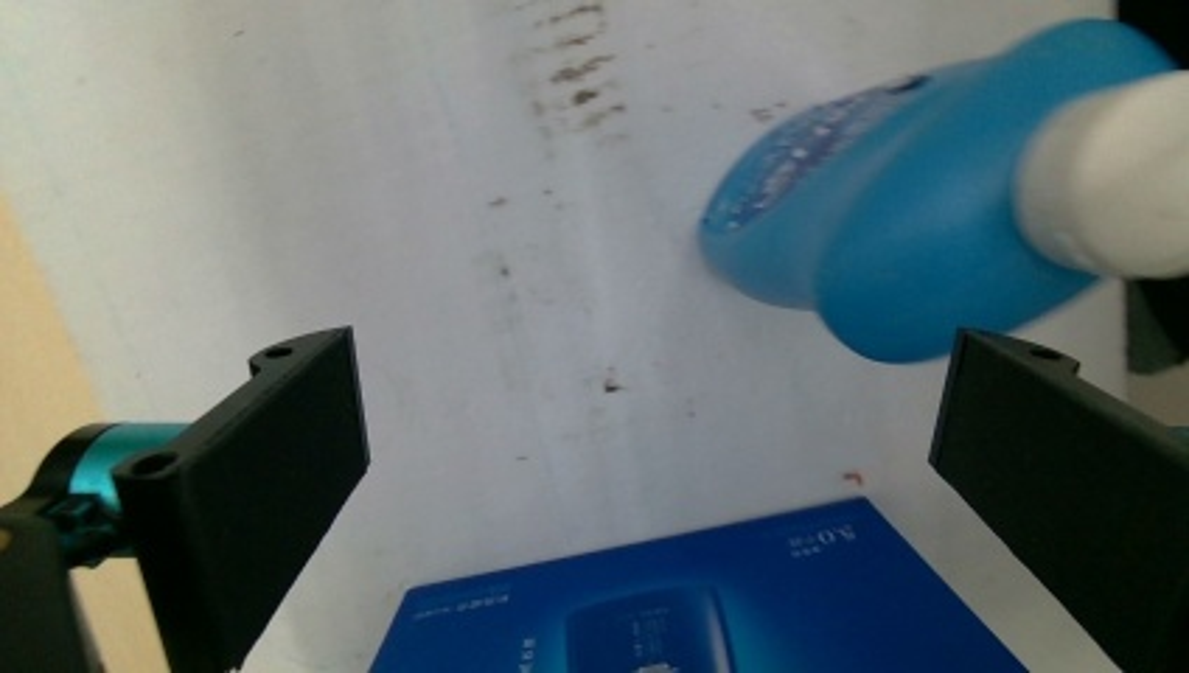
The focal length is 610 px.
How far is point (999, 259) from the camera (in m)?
0.12
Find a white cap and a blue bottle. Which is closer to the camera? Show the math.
White cap: at (1103, 169), depth ≈ 9.8 cm
Blue bottle: at (859, 231), depth ≈ 13.6 cm
Depths: 9.8 < 13.6
Closer to the camera: white cap
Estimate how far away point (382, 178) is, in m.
0.28
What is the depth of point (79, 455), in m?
0.07
